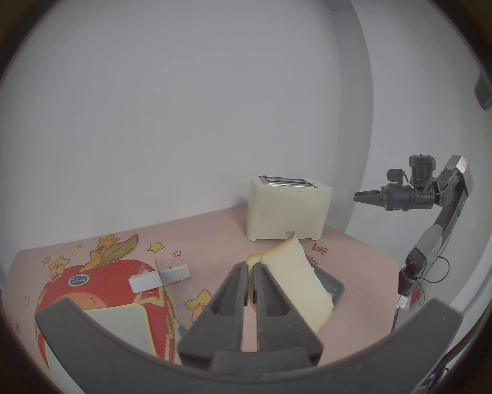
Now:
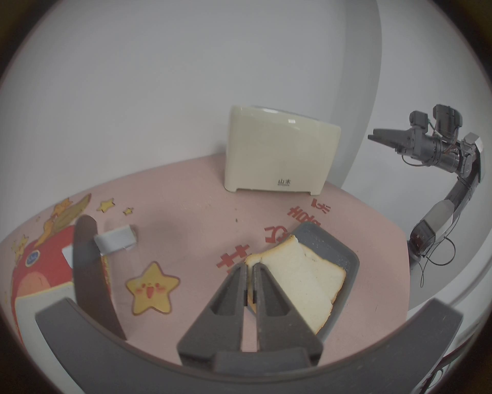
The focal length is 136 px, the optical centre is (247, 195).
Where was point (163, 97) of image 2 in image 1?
[168, 125]
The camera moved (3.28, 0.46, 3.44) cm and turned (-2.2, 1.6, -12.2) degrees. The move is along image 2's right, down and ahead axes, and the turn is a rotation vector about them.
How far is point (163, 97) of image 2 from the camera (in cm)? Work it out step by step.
Match in image 1: (168, 125)
Lens distortion: too large to triangulate
Depth ≈ 25.0 cm
